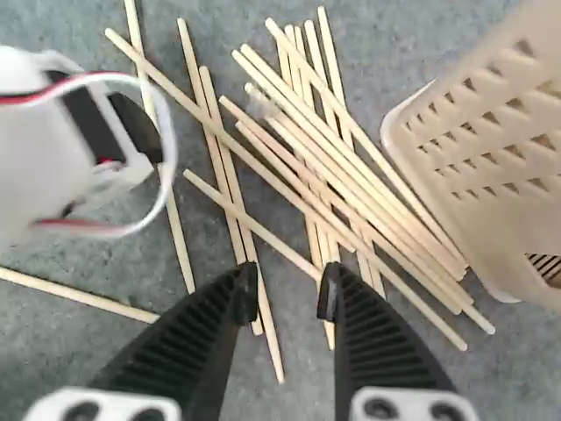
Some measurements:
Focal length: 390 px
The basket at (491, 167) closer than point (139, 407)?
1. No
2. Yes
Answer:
1.
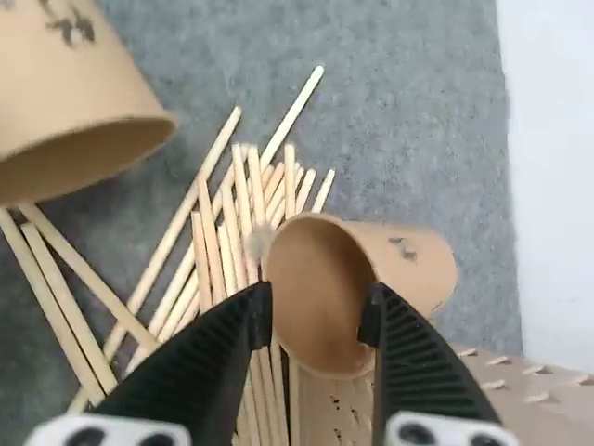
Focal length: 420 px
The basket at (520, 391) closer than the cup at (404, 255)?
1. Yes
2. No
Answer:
1.
